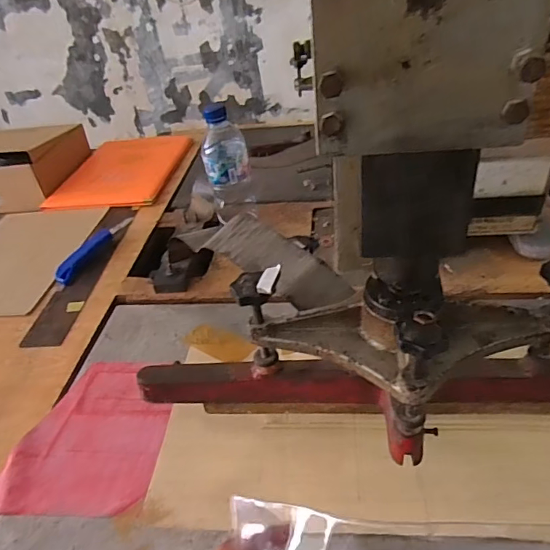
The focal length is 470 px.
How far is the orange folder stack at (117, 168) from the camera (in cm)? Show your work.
Edges: (42, 207), (193, 140)
True size across the view ≈ 37.2 cm
Apparent size = √((193 - 42)² + (207 - 140)²) = 165 px
Distance = focal length × true size / apparent size = 470 × 37.2 / 165 = 106.0 cm
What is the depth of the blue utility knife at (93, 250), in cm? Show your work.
Edges: (130, 216), (61, 286)
True size across the view ≈ 17.0 cm
Apparent size = √((130 - 61)² + (286 - 216)²) = 98 px
Distance = focal length × true size / apparent size = 470 × 17.0 / 98 = 81.5 cm
